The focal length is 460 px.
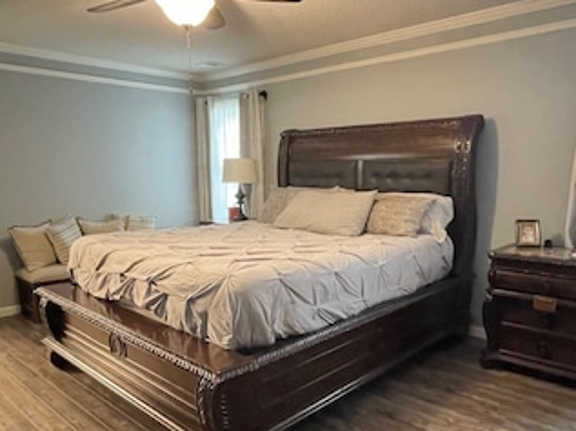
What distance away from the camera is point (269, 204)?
4.51m

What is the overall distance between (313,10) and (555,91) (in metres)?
1.84

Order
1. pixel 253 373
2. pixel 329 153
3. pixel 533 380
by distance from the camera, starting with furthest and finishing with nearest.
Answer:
pixel 329 153 → pixel 533 380 → pixel 253 373

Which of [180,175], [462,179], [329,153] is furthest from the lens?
[180,175]

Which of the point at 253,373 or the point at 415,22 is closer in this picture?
the point at 253,373

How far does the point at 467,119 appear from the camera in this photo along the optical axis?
367 centimetres

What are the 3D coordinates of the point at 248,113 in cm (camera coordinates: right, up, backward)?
(-42, 108, -541)

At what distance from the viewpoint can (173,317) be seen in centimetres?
239

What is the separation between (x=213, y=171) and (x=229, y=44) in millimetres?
1865

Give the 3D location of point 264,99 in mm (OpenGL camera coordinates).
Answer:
(-235, 1216, -5291)

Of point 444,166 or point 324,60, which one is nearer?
point 444,166

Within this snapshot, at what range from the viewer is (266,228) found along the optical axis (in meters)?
3.94

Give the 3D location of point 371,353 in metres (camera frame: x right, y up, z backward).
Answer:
(0.54, -0.89, -2.82)

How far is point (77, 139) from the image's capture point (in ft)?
17.1

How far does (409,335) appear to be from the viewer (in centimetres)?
314

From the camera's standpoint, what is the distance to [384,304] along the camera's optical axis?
291cm

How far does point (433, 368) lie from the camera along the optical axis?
318 cm

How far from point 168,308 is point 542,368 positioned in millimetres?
2428

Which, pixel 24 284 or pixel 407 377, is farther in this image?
pixel 24 284

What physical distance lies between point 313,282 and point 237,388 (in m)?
0.68

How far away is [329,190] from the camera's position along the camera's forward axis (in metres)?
4.17

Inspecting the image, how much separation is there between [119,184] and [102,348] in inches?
121

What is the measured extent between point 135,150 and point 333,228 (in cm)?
305
